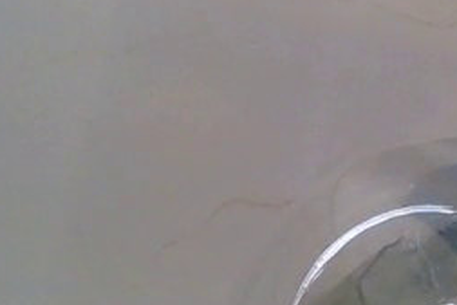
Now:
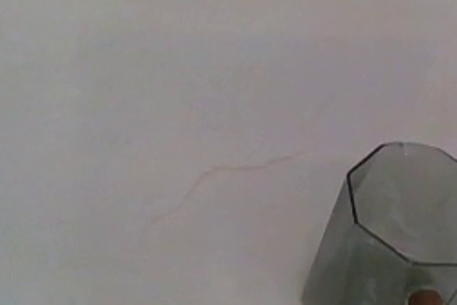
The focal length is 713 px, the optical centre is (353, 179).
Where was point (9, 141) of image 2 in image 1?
[48, 131]
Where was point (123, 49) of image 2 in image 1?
[172, 48]
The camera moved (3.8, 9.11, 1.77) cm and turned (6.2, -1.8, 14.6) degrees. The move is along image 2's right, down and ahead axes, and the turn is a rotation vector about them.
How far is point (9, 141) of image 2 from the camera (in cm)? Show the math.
Match in image 1: (48, 131)
Lens distortion: small
With the camera's turn undone = (48, 131) rotated by (-6.2, 1.8, -14.6) degrees = (80, 282)
Disparity in y = 282 - 141 = 141 px
Pixels from centre = 282 - 179 = 103 px
Depth = (focal length × move down - pixels from centre × move ahead) / disparity = (713 × 9.11 - 103 × 1.77) / 141 = (6495.43 - 182.31) / 141 = 6313.12 / 141 = 44.8 cm
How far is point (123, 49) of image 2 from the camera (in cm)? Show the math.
Match in image 1: (172, 48)
Lens distortion: small
With the camera's turn undone = (172, 48) rotated by (-6.2, 1.8, -14.6) degrees = (180, 172)
Disparity in y = 172 - 49 = 123 px
Pixels from centre = 172 - 179 = -7 px
Depth = (focal length × move down - pixels from centre × move ahead) / disparity = (713 × 9.11 - (-7) × 1.77) / 123 = (6495.43 - (-12.39)) / 123 = 6507.82 / 123 = 52.9 cm
